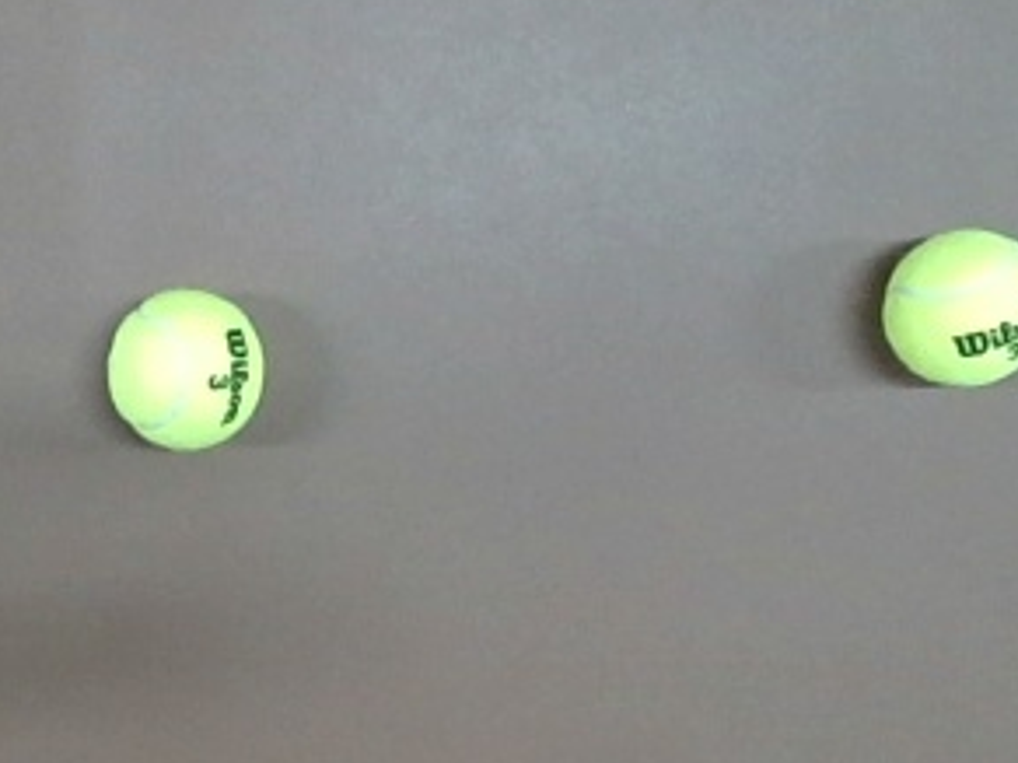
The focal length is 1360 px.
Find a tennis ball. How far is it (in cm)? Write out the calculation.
Pixel: (183, 351)
Opposite edges: (187, 292), (187, 449)
Apparent span = 449 − 292 = 157 px
Physical span ≈ 6.6 cm
Distance = focal length × physical span ÷ apparent span = 1360 × 6.6 ÷ 157 = 57.2 cm
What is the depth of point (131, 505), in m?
0.630
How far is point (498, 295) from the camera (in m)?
0.617
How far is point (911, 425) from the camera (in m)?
0.629
